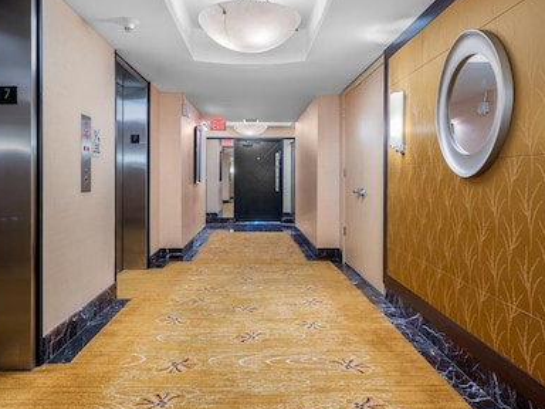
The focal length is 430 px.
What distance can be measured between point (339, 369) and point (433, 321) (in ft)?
2.95

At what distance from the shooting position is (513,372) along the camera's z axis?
2393mm

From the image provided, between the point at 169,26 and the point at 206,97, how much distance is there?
3.39 metres

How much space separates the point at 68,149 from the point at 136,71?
2251mm

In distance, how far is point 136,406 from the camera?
8.03 feet

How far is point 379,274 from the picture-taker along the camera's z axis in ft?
16.1

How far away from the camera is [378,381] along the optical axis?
2799 mm

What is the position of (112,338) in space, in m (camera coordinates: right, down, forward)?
(-1.28, 1.07, 3.46)

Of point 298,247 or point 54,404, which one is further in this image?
point 298,247

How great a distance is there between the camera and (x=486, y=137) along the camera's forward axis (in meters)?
2.59

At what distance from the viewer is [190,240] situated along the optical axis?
8.14 meters

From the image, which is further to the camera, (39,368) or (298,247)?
(298,247)

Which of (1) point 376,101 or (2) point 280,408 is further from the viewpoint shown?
(1) point 376,101

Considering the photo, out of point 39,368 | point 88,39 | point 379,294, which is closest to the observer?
point 39,368

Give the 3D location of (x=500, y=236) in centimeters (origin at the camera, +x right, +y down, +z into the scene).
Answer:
(128, 17, 250)

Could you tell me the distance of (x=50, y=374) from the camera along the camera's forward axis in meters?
2.82

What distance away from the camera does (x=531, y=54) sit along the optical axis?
219 centimetres

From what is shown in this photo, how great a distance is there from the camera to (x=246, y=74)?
5.42 m

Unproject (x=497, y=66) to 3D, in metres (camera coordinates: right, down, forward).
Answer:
(1.24, -0.77, 2.41)

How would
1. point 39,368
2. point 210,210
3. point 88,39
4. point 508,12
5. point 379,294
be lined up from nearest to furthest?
point 508,12 < point 39,368 < point 88,39 < point 379,294 < point 210,210

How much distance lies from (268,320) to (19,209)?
2250 millimetres

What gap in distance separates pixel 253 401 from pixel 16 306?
1650mm

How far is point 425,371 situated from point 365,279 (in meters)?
2.53
